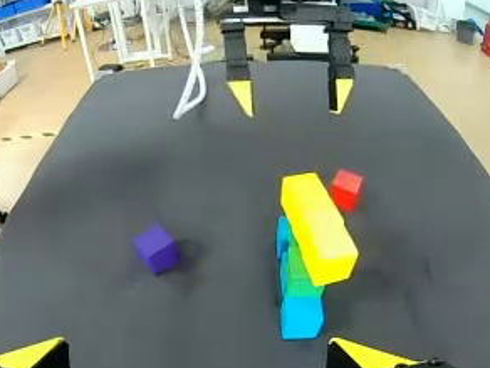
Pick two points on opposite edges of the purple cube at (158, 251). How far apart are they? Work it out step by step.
True span ≈ 4.4 cm
Endpoints: (144, 232), (171, 267)
Apparent span = √((171 - 144)² + (267 - 232)²) = 44 px
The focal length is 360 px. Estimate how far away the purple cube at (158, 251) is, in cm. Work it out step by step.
Depth = focal length · true span / apparent span = 360 · 4.4 / 44 = 36.0 cm
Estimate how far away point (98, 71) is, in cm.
258.6
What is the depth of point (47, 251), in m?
0.375
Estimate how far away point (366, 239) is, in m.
0.351
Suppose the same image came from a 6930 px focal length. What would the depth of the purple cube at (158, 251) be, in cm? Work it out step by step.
Depth = focal length · true span / apparent span = 6930 · 4.4 / 44 = 693.0 cm
